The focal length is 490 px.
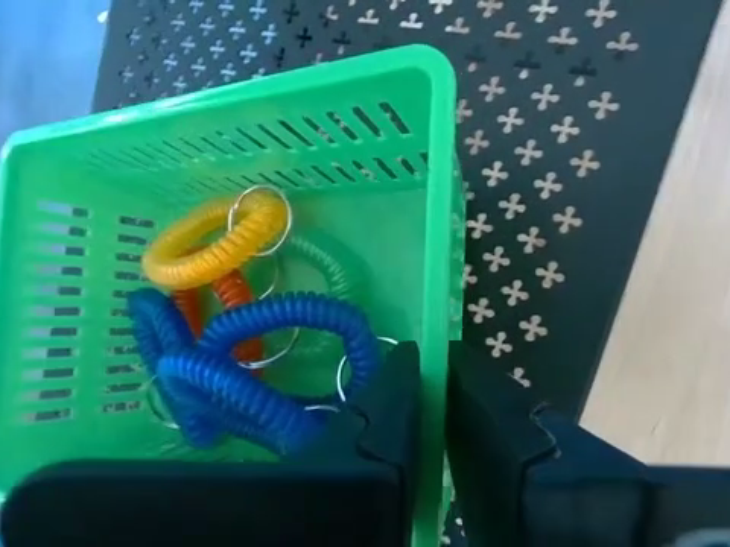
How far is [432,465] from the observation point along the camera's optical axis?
0.089 metres

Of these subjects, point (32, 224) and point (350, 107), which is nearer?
point (350, 107)

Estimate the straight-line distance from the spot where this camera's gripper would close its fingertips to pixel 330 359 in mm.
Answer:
62

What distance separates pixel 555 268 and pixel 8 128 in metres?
2.404

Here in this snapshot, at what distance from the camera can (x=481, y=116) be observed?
144mm

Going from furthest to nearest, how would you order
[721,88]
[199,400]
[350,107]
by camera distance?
[721,88] > [199,400] > [350,107]

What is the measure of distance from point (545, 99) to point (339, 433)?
0.372 ft

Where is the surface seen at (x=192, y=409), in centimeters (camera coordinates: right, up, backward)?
(-5.5, -4.3, -15.7)

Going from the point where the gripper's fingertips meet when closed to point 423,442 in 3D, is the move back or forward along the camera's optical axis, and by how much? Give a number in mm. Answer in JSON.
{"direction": "back", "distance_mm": 20}

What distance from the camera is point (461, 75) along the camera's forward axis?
0.482 feet

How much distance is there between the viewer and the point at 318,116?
126 mm

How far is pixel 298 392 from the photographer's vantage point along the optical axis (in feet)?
0.555

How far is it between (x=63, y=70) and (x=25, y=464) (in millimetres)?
2083

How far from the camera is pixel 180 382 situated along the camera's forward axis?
153 mm

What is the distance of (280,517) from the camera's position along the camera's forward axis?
0.117 feet

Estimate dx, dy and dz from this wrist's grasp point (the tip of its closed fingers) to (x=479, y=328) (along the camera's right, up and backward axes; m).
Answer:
(0.020, 0.004, -0.035)

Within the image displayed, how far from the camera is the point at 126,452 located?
18.8 centimetres

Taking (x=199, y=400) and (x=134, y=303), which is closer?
(x=199, y=400)

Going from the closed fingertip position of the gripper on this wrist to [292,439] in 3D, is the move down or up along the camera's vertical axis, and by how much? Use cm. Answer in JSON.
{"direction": "down", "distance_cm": 2.8}

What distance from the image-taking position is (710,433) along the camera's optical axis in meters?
0.244

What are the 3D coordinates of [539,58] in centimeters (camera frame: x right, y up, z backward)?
(4.9, 6.0, -13.7)

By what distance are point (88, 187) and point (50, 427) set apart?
0.283 ft

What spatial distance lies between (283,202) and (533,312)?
90mm

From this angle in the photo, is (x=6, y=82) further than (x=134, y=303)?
Yes

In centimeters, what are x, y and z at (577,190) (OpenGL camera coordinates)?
(5.8, 2.3, -13.2)

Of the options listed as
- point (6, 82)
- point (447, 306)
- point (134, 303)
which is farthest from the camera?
point (6, 82)

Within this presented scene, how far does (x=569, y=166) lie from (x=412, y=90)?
2.04 inches
